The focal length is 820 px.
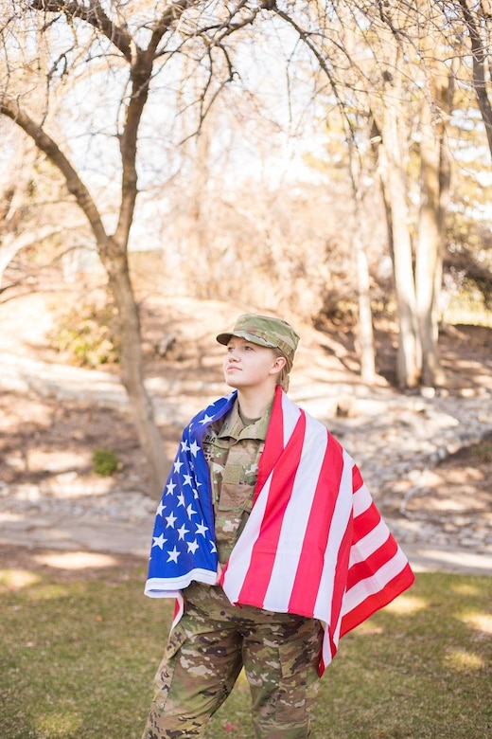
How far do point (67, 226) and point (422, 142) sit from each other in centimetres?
617

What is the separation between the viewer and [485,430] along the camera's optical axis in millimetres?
13500

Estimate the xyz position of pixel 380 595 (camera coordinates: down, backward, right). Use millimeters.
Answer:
(867, -3146, 518)

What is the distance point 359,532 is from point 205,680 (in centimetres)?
78

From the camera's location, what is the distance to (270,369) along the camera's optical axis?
299 centimetres

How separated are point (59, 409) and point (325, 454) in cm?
1349

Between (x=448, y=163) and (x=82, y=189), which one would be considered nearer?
(x=82, y=189)

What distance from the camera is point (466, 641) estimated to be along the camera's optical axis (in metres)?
5.43

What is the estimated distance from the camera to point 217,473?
293 cm

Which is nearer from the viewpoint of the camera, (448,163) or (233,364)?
(233,364)

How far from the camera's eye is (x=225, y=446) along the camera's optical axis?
296 cm

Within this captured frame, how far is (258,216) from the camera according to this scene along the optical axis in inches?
827

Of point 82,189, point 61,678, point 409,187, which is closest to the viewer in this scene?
point 61,678

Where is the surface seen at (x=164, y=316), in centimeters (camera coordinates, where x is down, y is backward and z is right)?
(-135, -2105, -210)

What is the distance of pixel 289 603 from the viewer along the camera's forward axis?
2.69 metres

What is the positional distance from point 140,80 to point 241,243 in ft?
51.9

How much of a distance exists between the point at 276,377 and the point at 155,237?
16.9 metres

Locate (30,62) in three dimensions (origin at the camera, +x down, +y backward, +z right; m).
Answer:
(-1.62, -4.32, -1.14)

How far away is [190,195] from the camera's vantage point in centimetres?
1628

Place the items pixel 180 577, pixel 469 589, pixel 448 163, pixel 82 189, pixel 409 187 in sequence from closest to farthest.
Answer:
pixel 180 577
pixel 469 589
pixel 82 189
pixel 448 163
pixel 409 187

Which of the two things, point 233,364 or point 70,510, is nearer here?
point 233,364

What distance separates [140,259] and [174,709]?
1979 centimetres

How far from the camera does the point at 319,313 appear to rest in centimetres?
2283
